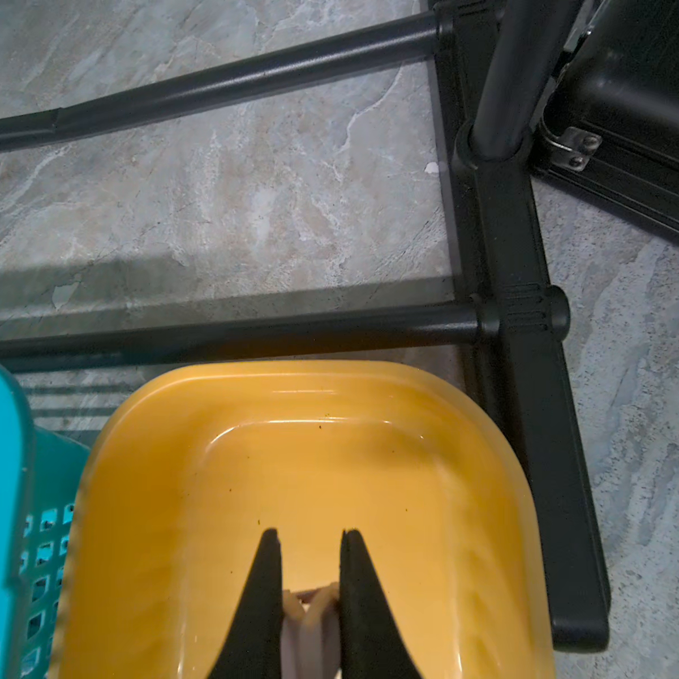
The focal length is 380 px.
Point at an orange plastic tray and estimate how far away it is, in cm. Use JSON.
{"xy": [314, 448], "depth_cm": 19.5}
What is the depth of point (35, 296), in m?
0.26
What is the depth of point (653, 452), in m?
0.17
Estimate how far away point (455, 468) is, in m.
0.17
